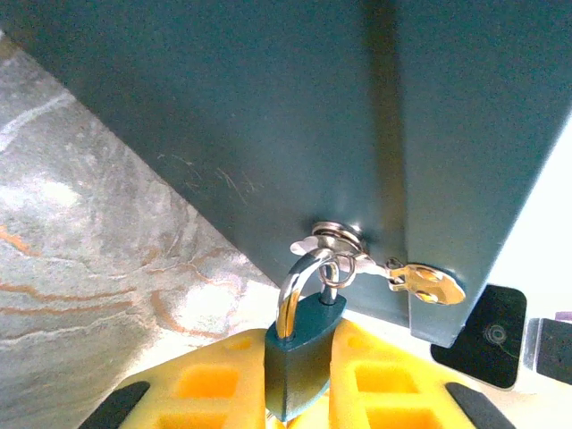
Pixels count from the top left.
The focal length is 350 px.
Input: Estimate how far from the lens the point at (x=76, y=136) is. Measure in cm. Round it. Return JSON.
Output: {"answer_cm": 7}
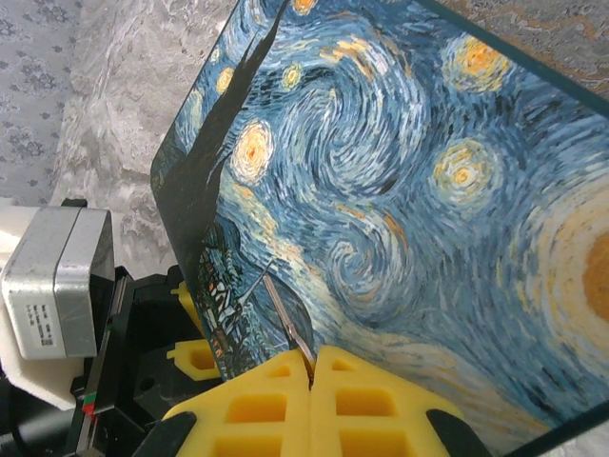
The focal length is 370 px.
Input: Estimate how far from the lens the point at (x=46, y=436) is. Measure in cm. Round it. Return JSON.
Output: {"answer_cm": 15}
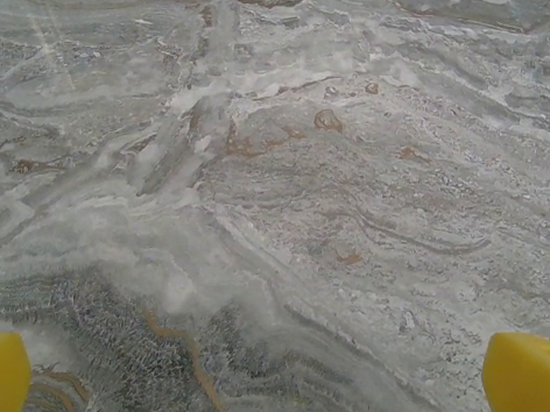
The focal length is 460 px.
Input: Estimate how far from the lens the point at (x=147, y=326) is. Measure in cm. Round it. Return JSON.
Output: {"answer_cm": 16}
